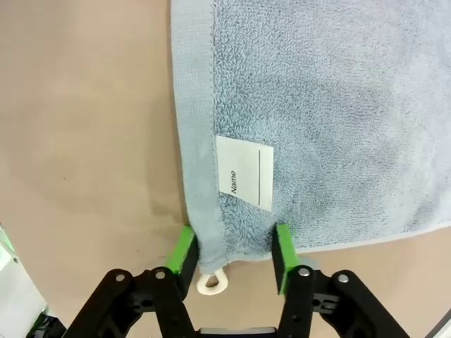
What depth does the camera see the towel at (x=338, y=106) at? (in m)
Around 0.121m.
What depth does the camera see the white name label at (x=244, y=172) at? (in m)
Around 0.131m.
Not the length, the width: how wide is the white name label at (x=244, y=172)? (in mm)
I'd say 28mm.
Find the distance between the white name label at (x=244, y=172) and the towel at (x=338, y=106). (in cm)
I'd say 6.0cm.
